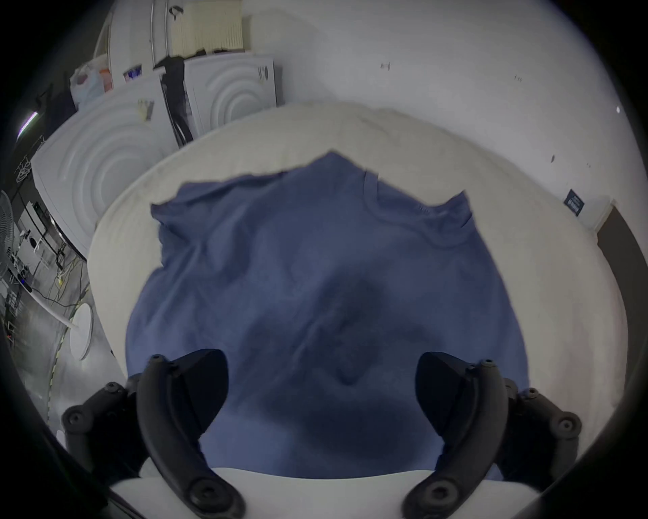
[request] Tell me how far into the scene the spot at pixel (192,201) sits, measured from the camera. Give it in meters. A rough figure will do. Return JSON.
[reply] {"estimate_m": 0.22}
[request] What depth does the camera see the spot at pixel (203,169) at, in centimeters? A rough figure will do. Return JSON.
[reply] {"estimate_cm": 31}
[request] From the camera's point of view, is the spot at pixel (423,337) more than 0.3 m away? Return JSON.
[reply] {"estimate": false}
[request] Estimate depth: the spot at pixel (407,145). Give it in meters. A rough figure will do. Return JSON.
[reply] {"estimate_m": 0.38}
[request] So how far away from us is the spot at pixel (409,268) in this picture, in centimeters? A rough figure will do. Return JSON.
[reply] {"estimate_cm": 16}
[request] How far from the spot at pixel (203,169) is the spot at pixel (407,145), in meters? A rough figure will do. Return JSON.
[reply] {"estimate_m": 0.46}
